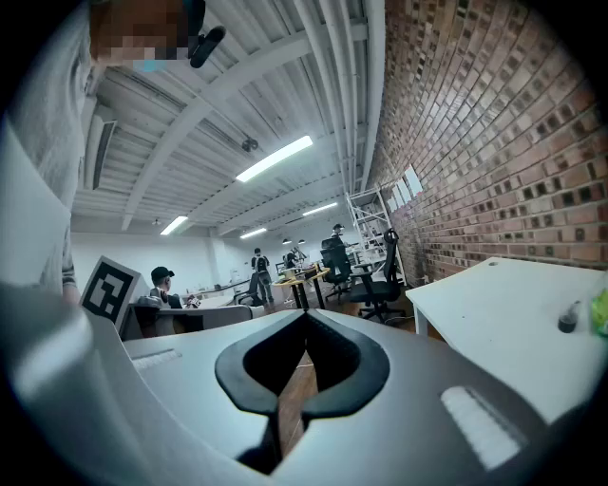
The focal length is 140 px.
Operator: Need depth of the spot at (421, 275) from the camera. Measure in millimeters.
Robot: 1555
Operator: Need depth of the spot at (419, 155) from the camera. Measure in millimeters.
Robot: 933
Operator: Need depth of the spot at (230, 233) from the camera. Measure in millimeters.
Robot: 4678
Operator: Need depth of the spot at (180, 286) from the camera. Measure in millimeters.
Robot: 3144
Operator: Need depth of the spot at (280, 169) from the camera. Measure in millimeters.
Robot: 2597
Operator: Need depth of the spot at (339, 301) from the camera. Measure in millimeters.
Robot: 2540
